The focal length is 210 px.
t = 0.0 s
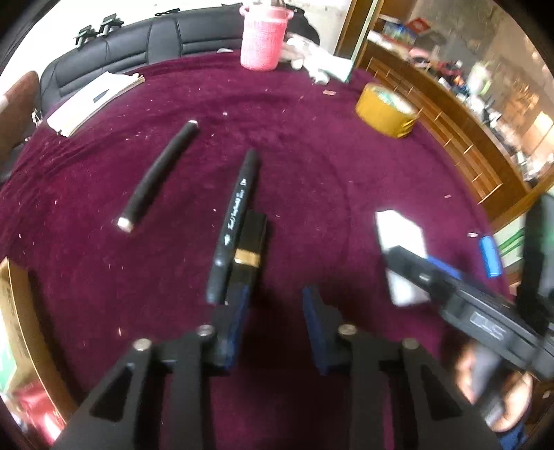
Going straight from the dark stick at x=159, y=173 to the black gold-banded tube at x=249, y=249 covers 5 inches.
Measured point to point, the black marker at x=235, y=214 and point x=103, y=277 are 5 inches apart.
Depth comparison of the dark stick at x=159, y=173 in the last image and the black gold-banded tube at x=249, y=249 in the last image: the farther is the dark stick.
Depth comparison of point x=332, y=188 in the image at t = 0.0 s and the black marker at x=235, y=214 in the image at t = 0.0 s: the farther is point x=332, y=188 in the image at t = 0.0 s.
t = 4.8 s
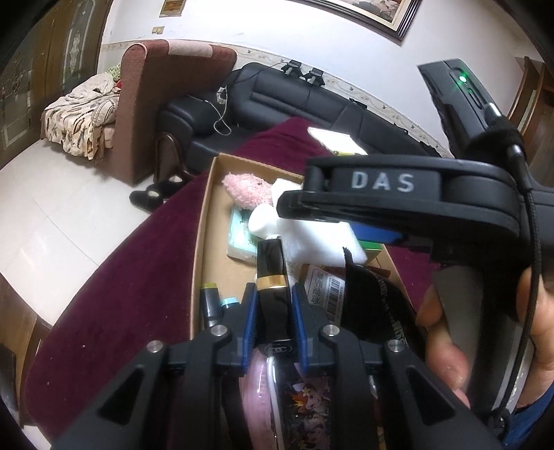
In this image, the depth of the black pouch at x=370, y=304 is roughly 5 inches.
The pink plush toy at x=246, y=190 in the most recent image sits 7 inches from the camera.
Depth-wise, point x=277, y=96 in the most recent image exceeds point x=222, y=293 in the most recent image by 43 inches.
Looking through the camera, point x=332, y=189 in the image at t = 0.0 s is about 8 inches away.
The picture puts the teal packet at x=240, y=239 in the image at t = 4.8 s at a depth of 7 inches.
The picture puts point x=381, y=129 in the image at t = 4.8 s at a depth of 50 inches.
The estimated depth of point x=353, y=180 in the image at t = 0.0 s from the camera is 9 inches.
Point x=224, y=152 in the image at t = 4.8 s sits 41 inches from the camera.
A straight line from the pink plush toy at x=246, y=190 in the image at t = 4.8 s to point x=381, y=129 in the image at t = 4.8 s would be 60 inches long.
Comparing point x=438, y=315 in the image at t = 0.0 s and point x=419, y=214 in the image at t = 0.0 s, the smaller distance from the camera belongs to point x=438, y=315 in the image at t = 0.0 s.
